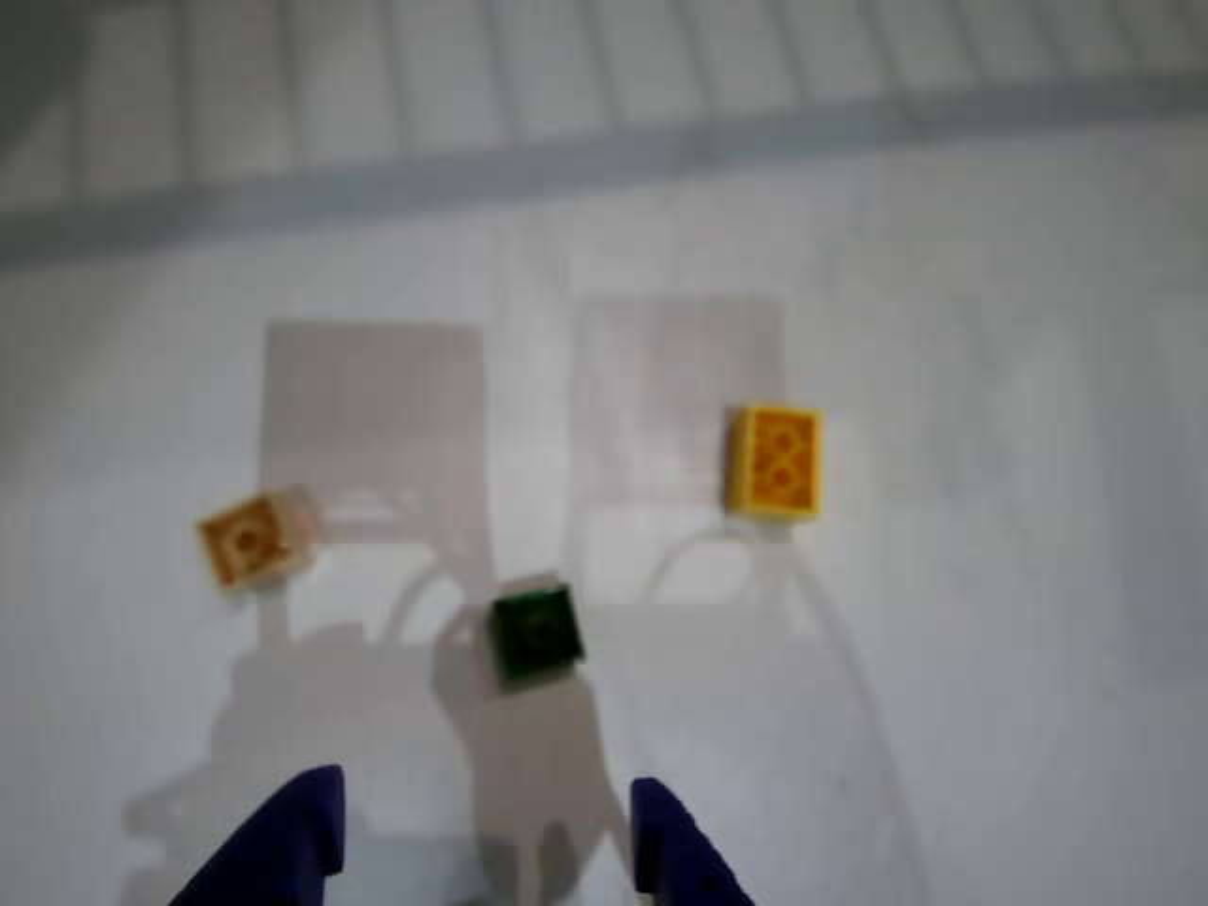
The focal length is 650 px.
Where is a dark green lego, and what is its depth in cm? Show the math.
Position in the image: (535, 631)
Edges: (526, 594), (545, 675)
Size in the image = √((545 − 526)² + (675 − 594)²) = 83 px
Physical size ≈ 1.8 cm
Depth = focal length × physical size ÷ size in the image = 650 × 1.8 ÷ 83 = 14.1 cm
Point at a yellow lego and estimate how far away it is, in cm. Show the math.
Position in the image: (774, 438)
Edges: (773, 406), (773, 518)
Size in the image = 518 − 406 = 112 px
Physical size ≈ 2.8 cm
Depth = focal length × physical size ÷ size in the image = 650 × 2.8 ÷ 112 = 16.2 cm
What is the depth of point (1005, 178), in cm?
19.0
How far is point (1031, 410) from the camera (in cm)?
17.5
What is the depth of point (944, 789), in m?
0.155
